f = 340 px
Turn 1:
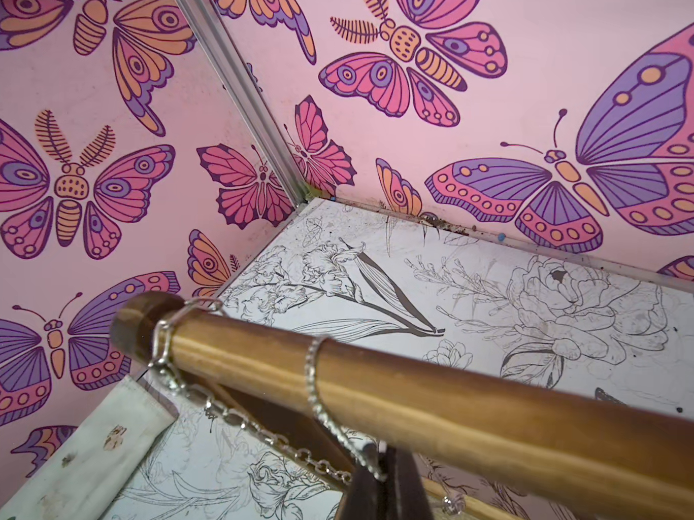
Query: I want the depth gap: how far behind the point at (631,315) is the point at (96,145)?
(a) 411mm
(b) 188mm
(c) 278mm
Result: b
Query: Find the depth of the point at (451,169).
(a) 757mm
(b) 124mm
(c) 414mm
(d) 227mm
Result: c
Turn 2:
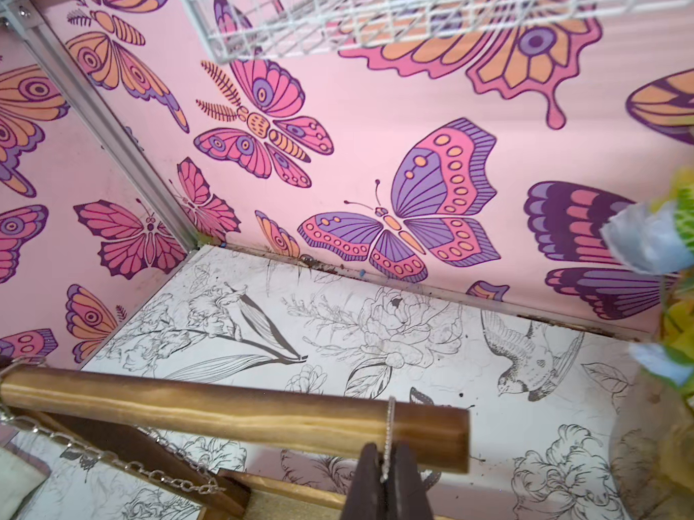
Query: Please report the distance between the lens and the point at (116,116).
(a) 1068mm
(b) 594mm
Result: b
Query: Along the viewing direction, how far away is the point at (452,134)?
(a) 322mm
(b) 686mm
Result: a
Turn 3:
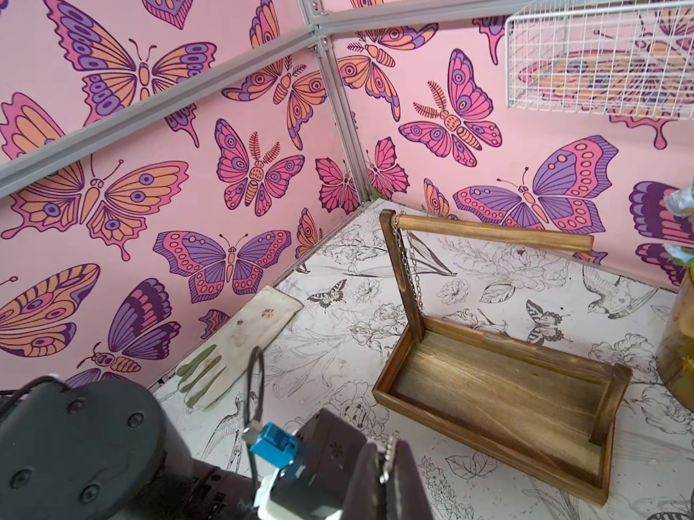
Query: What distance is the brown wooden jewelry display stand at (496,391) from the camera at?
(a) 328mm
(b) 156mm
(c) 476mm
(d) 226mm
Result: c
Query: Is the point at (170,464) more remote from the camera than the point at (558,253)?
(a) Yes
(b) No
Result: b
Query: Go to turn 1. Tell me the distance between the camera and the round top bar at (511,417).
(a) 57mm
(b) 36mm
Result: a
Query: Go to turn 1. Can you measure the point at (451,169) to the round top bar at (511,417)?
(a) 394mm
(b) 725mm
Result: a
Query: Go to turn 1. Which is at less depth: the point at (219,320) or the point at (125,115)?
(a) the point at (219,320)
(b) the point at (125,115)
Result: a
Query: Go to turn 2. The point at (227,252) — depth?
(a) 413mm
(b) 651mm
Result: b
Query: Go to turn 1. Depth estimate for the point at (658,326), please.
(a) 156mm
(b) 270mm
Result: b
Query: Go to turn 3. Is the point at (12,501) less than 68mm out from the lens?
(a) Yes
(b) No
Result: b
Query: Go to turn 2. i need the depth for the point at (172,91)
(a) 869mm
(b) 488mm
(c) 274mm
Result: b
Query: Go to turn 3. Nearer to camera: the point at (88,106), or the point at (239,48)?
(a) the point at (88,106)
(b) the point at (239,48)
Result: a
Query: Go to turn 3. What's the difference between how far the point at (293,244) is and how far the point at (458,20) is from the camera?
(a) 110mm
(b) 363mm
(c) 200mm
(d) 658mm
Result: b
